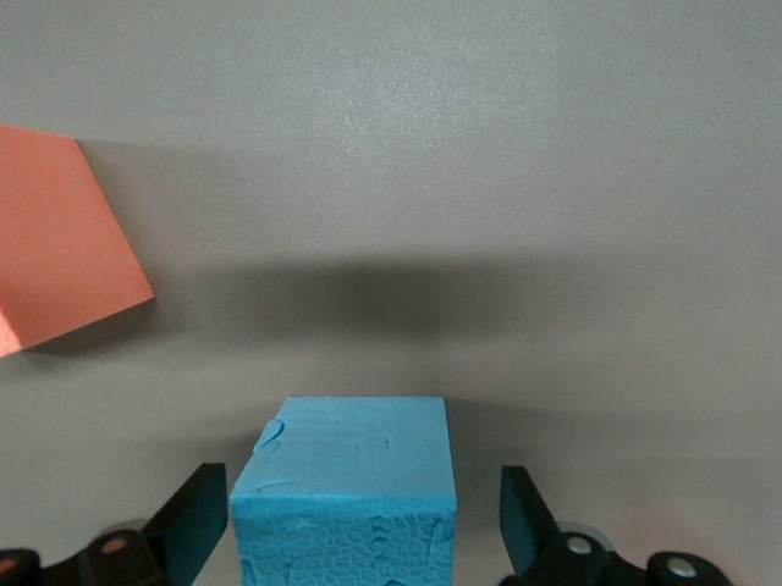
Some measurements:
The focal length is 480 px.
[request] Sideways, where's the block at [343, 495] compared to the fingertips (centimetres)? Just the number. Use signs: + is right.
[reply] -0.3
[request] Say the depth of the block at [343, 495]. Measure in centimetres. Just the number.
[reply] 12.1
